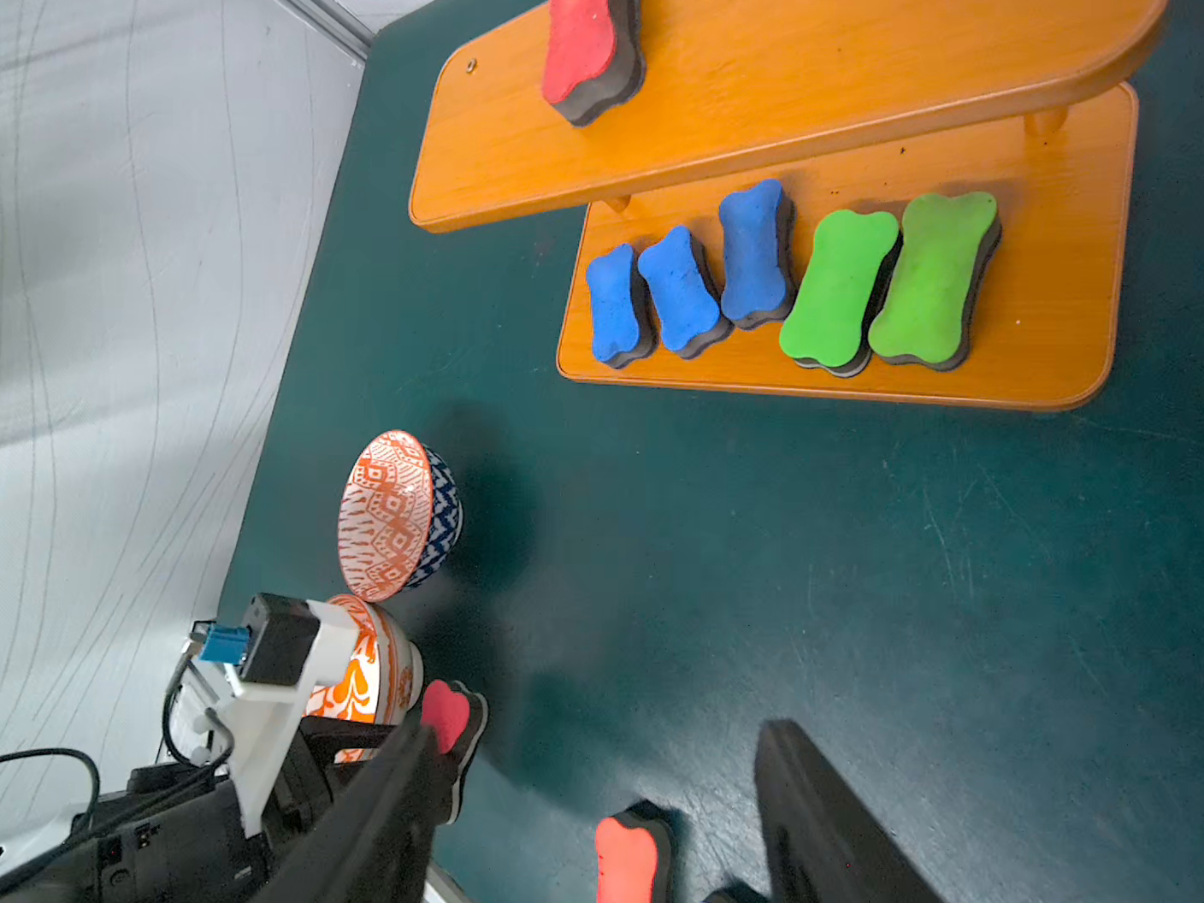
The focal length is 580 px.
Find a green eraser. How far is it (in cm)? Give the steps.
Position in the image: (953, 232)
Edges: (912, 362), (958, 196)
Span in pixels = sqrt((958 - 912)^2 + (362 - 196)^2) = 172 px
Physical span: about 7.2 cm
Distance from the camera = focal length * physical span / span in pixels = 580 * 7.2 / 172 = 24.3 cm
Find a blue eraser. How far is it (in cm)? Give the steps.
Position in the image: (675, 261)
Edges: (661, 241), (703, 351)
Span in pixels = sqrt((703 - 661)^2 + (351 - 241)^2) = 118 px
Physical span: about 6.9 cm
Distance from the camera = focal length * physical span / span in pixels = 580 * 6.9 / 118 = 33.9 cm
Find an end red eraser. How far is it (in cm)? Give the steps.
Position in the image: (589, 4)
Edges: (549, 30), (638, 30)
Span in pixels = 638 - 549 = 89 px
Physical span: about 3.5 cm
Distance from the camera = focal length * physical span / span in pixels = 580 * 3.5 / 89 = 22.8 cm
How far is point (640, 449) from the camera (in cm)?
36.1
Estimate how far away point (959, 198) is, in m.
0.253
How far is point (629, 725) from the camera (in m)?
0.324
